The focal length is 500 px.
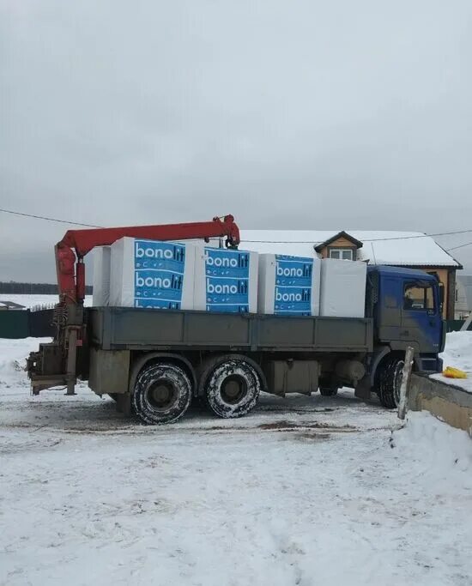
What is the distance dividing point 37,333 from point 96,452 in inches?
738

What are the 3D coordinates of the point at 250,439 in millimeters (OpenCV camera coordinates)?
(207, 2147, 7344)

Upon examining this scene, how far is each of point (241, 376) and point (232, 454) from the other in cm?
267

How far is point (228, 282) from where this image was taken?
29.1 feet

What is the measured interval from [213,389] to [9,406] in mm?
3973

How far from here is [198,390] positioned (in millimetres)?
8859

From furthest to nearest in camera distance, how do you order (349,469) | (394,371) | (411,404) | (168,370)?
(394,371), (168,370), (411,404), (349,469)

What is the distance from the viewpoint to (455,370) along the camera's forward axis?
23.7 feet

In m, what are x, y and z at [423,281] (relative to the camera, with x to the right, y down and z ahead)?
(3.95, -0.24, 10.58)

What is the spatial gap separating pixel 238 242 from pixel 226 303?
213cm

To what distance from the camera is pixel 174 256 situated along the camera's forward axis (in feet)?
27.6

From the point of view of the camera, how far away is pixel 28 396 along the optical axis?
10.6 meters

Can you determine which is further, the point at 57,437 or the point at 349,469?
the point at 57,437

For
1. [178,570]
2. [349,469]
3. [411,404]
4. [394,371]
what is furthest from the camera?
[394,371]

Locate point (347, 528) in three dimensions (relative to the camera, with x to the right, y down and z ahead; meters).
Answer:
(0.94, 1.97, 4.21)

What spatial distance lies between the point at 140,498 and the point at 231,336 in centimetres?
426

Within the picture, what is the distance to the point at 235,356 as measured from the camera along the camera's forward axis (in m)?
9.00

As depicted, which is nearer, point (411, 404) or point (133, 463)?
point (133, 463)

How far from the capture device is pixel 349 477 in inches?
217

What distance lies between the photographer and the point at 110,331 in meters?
8.02

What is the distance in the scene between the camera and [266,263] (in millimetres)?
9148

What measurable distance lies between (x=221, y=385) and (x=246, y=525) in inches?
187

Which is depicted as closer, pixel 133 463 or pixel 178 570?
pixel 178 570
